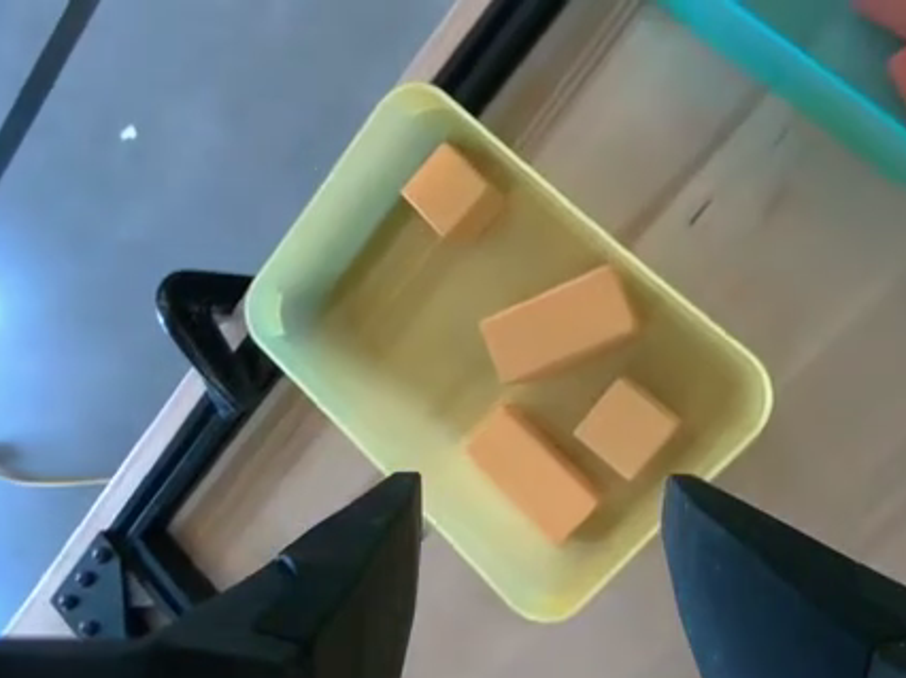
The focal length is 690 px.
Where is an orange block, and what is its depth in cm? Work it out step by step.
Location: (541, 481)
Edge pixels: (481, 421), (579, 522)
Size in the image = sqrt((579 - 481)^2 + (522 - 421)^2) = 141 px
Physical size: about 6.1 cm
Distance from the camera = focal length * physical size / size in the image = 690 * 6.1 / 141 = 29.9 cm
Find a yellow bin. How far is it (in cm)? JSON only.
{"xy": [371, 298], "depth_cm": 34.1}
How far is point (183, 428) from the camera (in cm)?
36.2
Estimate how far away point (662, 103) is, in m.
0.29
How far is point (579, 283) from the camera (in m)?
0.28
